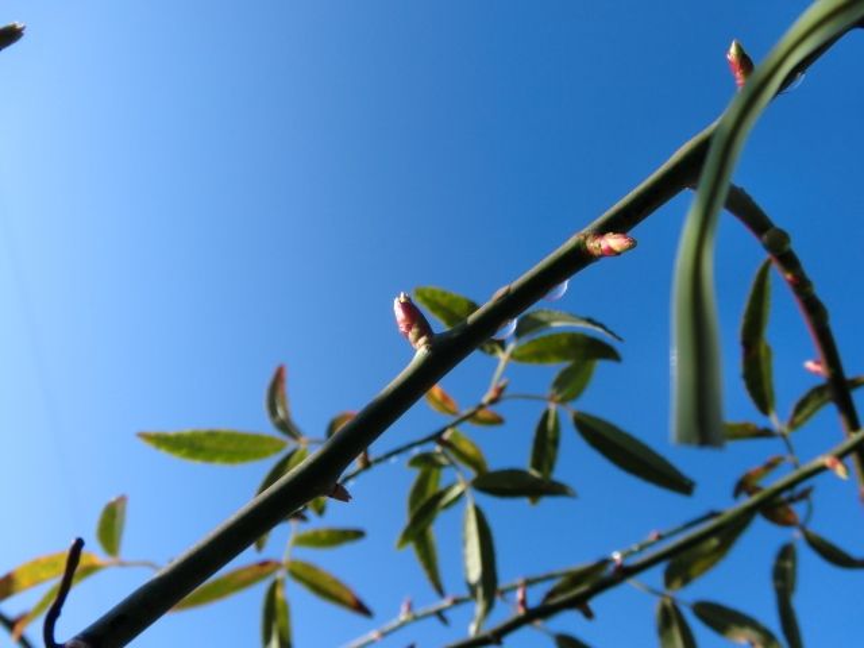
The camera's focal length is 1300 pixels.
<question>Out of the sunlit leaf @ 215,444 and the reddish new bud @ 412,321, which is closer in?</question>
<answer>reddish new bud</answer>
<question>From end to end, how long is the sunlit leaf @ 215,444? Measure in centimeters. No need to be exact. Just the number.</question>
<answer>3</answer>
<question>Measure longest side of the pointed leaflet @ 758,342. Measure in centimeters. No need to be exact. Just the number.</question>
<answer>3</answer>
